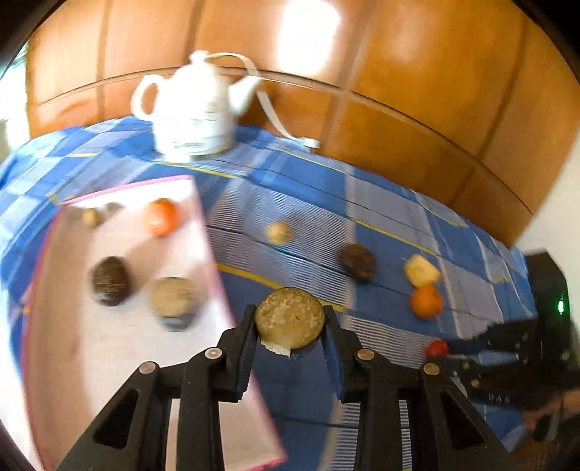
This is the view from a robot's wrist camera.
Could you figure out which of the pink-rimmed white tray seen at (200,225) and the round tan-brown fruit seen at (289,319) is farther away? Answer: the pink-rimmed white tray
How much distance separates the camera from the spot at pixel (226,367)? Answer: 7.1 cm
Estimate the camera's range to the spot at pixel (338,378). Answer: 6.9 cm
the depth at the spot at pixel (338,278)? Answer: 23.4 cm
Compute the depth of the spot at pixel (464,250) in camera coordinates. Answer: 36.1 cm
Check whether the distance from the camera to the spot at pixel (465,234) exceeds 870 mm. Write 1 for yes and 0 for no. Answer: 0
